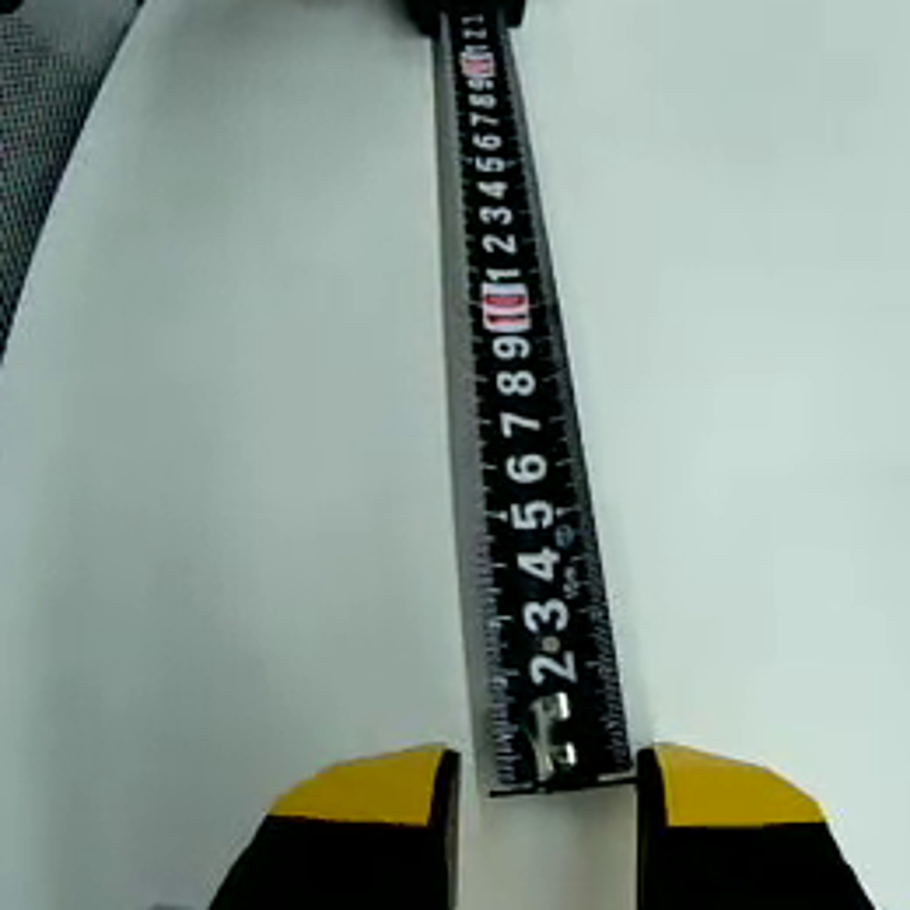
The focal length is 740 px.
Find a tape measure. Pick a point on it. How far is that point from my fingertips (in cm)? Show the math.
Where the fingertips would meet: pixel (572, 718), depth ≈ 12.5 cm
Tape measure: pixel (544, 656), depth ≈ 13.1 cm
Forward = object depth - fingertip depth = 13.1 - 12.5 = 0.6 cm
Right of the fingertips ≈ -0.5 cm
Down from the fingertips ≈ -1.1 cm
Straight-line distance = sqrt(forward^2 + right^2 + down^2) = sqrt(0.6^2 + (-0.5)^2 + (-1.1)^2) = 1.3 cm
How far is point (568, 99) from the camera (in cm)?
21.9
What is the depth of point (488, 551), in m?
0.143
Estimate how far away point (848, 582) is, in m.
0.144
